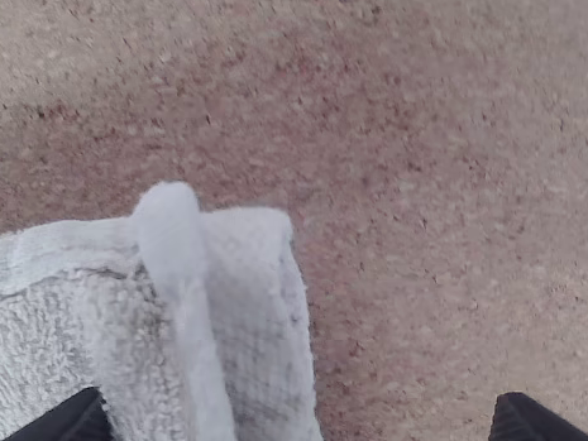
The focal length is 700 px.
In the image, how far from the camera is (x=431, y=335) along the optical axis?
0.419 feet

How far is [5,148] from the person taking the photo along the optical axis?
0.135m

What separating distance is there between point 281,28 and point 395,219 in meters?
0.043

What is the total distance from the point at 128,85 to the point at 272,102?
0.096 feet

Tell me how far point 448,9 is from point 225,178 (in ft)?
0.181

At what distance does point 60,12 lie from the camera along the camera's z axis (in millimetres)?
135

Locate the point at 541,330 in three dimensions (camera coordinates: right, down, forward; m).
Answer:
(0.048, 0.021, 0.126)

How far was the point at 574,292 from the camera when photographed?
12.6 centimetres

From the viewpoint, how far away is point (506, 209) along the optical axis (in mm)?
127

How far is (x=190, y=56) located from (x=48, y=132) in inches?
1.30

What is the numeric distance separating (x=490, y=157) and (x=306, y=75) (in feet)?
0.125

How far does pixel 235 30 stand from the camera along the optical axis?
132 mm

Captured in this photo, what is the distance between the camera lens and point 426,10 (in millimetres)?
130

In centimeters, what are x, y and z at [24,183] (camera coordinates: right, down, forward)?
(-5.6, -0.8, 13.4)

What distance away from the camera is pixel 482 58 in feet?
0.422

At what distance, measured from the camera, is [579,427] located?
12.5cm

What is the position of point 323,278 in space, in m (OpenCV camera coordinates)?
(0.005, 0.011, 0.129)

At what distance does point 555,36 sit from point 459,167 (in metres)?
0.035
